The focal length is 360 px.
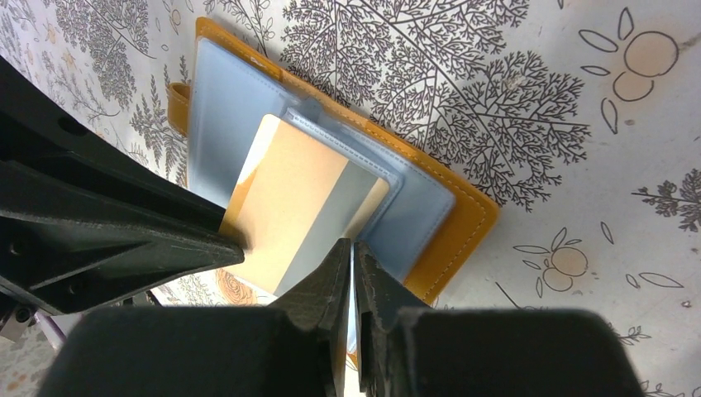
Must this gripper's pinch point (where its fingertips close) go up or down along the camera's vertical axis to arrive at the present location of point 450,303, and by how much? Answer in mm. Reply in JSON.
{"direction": "down", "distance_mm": 22}

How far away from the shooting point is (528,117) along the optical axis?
105 millimetres

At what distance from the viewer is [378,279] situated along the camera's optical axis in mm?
97

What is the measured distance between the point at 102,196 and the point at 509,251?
0.15 metres

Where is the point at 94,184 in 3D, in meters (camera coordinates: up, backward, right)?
(0.007, -0.142, -0.104)

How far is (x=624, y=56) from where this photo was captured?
8.9cm

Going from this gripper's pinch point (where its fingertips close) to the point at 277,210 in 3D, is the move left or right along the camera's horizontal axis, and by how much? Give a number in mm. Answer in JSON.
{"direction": "left", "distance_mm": 31}

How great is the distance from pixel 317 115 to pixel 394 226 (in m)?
0.05

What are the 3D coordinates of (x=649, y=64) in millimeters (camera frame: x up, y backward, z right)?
(34, -87, 72)

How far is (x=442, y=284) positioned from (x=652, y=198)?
68 mm

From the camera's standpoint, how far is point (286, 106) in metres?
0.14

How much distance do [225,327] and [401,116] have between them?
10.9cm

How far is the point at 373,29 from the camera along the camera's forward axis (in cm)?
12.5

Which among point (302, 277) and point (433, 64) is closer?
point (433, 64)

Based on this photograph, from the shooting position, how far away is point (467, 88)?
0.11 meters

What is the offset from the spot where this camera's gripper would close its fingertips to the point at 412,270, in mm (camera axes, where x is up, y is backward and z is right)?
(-8, 11, 23)

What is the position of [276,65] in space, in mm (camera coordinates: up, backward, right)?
(59, -153, -33)

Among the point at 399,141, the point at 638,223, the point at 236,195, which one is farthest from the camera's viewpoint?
the point at 236,195

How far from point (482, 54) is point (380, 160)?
0.05 meters

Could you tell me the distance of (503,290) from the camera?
0.413ft

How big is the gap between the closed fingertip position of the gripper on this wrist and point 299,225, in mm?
24

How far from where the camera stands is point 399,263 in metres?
0.14

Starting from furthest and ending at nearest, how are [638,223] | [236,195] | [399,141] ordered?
[236,195], [399,141], [638,223]

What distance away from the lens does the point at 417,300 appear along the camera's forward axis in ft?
0.27

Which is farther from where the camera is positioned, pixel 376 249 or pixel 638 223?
pixel 376 249

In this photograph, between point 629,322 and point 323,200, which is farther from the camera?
point 323,200

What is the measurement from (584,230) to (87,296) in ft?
0.65
